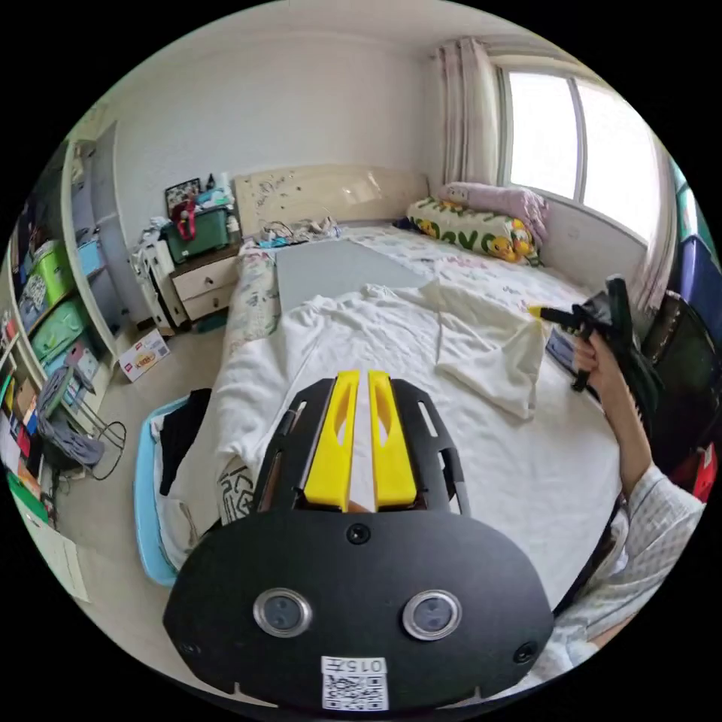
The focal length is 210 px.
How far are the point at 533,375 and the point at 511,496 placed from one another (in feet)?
1.004

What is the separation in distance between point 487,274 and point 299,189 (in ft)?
8.736

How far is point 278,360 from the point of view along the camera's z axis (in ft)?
1.863

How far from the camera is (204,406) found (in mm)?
761

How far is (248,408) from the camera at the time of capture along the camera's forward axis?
0.445 meters

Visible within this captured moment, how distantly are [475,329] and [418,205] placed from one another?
2538 millimetres

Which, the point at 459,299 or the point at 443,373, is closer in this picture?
the point at 443,373

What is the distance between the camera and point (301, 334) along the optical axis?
0.623 metres

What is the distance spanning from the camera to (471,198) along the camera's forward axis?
173.9 centimetres

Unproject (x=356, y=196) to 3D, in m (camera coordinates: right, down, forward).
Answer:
(-0.089, -2.546, 2.545)

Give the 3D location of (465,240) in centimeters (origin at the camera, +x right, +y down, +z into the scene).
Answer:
(104.0, -129.2, 177.3)

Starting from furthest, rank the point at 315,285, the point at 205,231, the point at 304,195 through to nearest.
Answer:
the point at 304,195 → the point at 205,231 → the point at 315,285

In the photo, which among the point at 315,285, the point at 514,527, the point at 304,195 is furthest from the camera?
the point at 304,195

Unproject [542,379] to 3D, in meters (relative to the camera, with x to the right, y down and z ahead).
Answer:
(0.507, 0.033, 0.468)

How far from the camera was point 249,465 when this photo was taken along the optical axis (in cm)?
33.1

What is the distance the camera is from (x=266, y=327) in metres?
0.726

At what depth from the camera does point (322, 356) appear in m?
0.550

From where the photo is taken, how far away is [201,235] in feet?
5.566

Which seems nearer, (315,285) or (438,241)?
(315,285)

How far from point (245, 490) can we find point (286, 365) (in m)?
0.318

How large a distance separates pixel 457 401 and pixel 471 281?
907 mm

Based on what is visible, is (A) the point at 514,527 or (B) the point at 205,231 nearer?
(A) the point at 514,527

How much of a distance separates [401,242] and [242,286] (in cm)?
148.5
